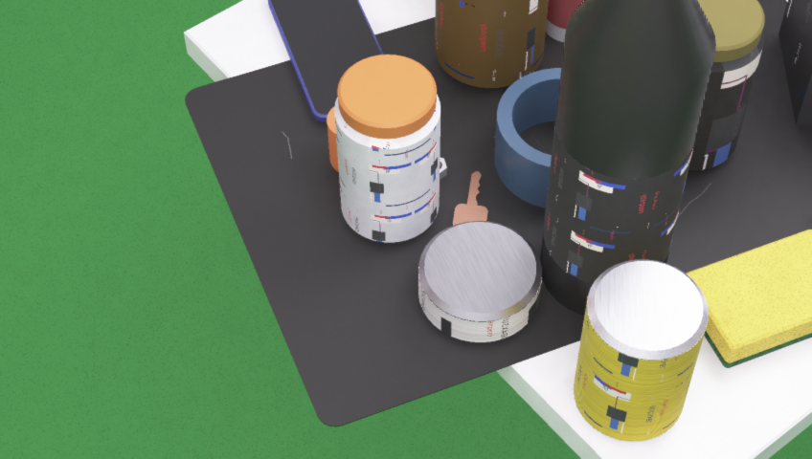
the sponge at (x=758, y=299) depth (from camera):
99 centimeters
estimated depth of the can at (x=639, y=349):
87 centimeters
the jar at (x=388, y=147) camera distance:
97 centimeters
